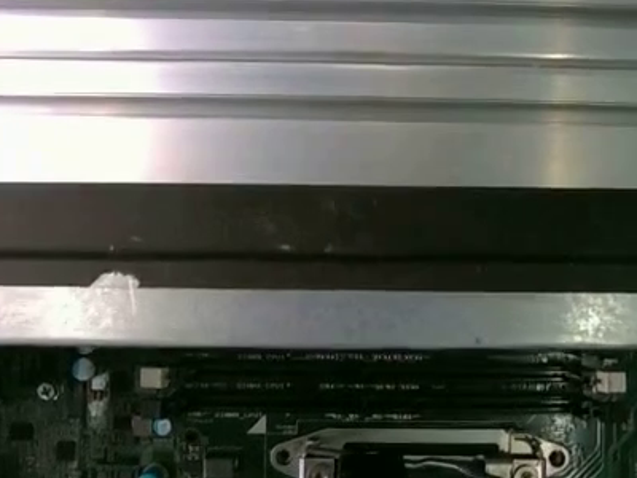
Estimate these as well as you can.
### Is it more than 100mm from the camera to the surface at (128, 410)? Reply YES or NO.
YES

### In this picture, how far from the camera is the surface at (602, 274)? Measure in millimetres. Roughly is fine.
71

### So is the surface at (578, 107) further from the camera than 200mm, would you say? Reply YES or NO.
YES

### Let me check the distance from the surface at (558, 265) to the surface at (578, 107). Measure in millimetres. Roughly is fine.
205

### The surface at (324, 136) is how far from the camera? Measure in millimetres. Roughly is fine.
253

